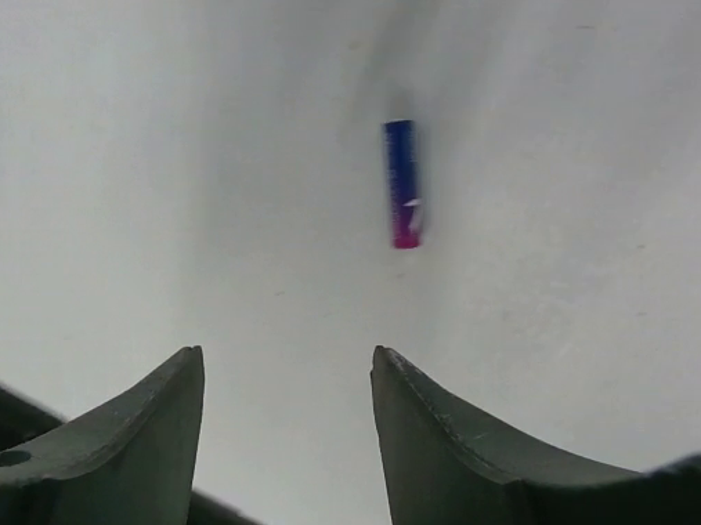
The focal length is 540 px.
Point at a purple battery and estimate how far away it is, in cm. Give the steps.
Location: (405, 206)
Opposite edges: (399, 120), (409, 248)
Size in the image = √((409 − 399)² + (248 − 120)²) = 128 px
Actual size ≈ 4.3 cm
Distance from the camera = focal length × actual size / size in the image = 540 × 4.3 / 128 = 18.1 cm
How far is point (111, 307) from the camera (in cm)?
24.0
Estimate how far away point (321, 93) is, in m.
0.19
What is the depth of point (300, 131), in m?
0.20
